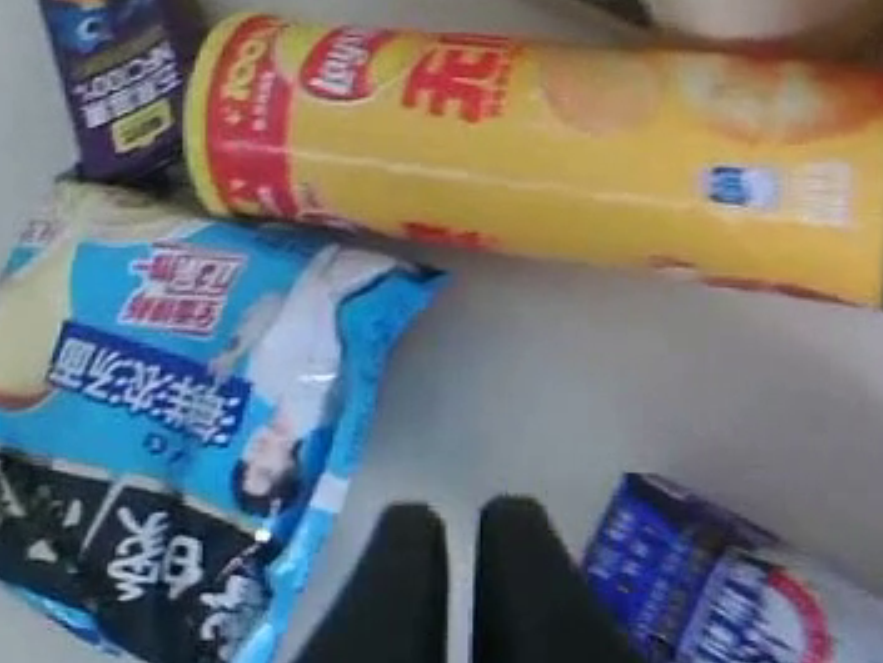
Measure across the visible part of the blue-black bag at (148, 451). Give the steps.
Real size ~ 13.5 cm
Opposite edges: (55, 621), (271, 229)
Size in pixels = sqrt((271 - 55)**2 + (621 - 229)**2) = 448 px
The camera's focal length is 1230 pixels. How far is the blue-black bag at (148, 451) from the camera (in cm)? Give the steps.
Distance from the camera = focal length * real size / size in pixels = 1230 * 13.5 / 448 = 37.1 cm
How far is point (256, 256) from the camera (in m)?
0.381
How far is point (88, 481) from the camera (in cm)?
37.7
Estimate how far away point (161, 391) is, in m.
0.377
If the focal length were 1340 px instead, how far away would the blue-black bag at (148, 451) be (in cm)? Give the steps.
Distance from the camera = focal length * real size / size in pixels = 1340 * 13.5 / 448 = 40.4 cm
